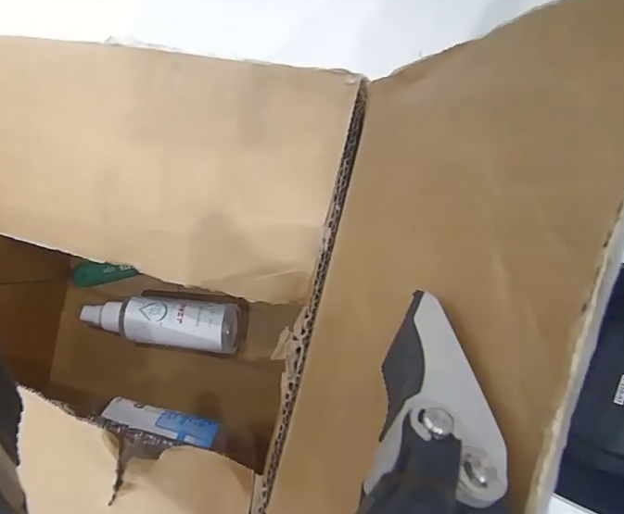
Next, the distance between the white cylindrical spray bottle at pixel (172, 323) and the point at (534, 394). In mm, please.
277 mm
How much distance separates the camera from the point at (439, 186)? In mm, please.
145 mm
What's the distance between the point at (439, 186) and the point at (574, 298)? In mm, please.
57 mm
distance from camera to the point at (574, 298)? In mm, please.
98 mm
I'd like the distance from the camera to the point at (440, 451). In mm, please.
86 mm
How far away from the viewer does the white cylindrical spray bottle at pixel (172, 323) sit? In mm, please.
331 mm
Distance of the point at (242, 101) from the lens? In mm, please.
206 mm
What's the z-distance of the point at (534, 394) from the camera? In mm, please.
99 mm
